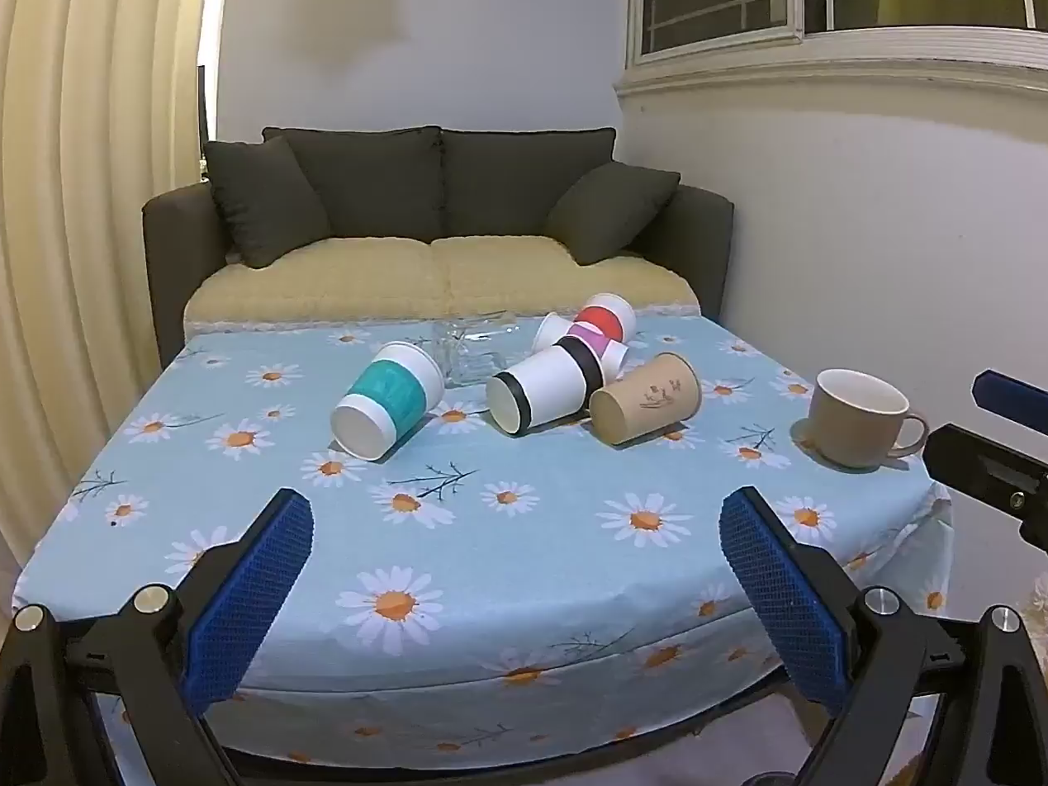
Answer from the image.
Report the depth value at the table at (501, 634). In inches, please.
10.3 inches.

will need to grip the brown paper cup at (646, 409), how wide is it
In inches, please.
2.4 inches.

Grasp planning: width of the teal-banded cup at (390, 411), in inches?
2.5 inches.

What does the teal-banded cup at (390, 411) measure lengthwise, in inches?
4.3 inches.

Check which of the dark sofa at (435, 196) and the beige mug is farther from the camera.
The dark sofa.

Tell me the actual length of the brown paper cup at (646, 409). In inches, please.
4.2 inches.

